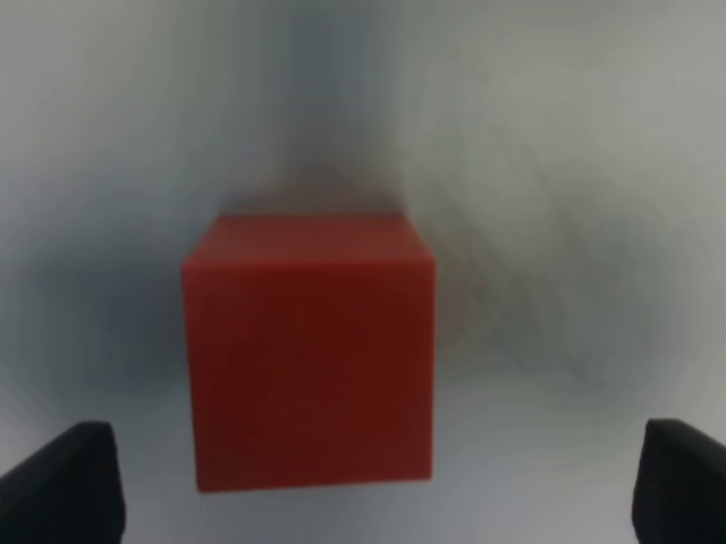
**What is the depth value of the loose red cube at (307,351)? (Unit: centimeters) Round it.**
11

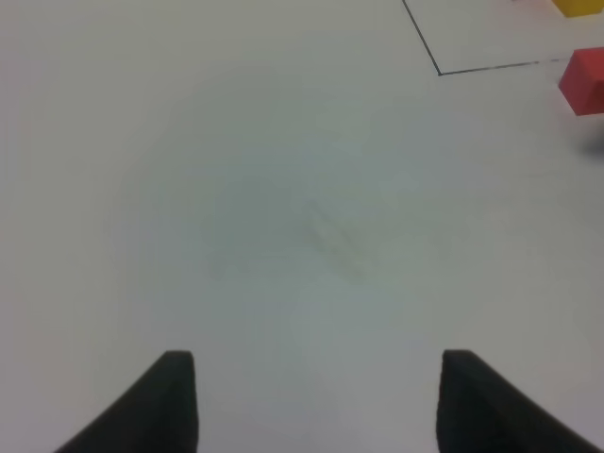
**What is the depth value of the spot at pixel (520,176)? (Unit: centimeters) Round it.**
46

